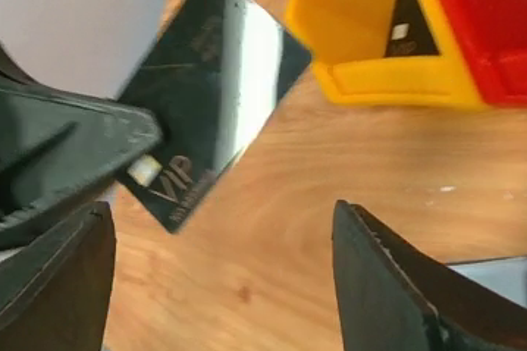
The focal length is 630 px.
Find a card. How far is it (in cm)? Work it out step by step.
Pixel: (215, 99)
Endpoints: (129, 190), (262, 9)
Span in the image = sqrt((262 - 129)^2 + (190 - 9)^2) = 225 px
Physical span ≈ 8.3 cm
Distance = focal length * physical span / span in the image = 630 * 8.3 / 225 = 23.2 cm
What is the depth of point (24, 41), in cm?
78.4
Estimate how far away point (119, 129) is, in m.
0.235
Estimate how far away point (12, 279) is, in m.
0.097
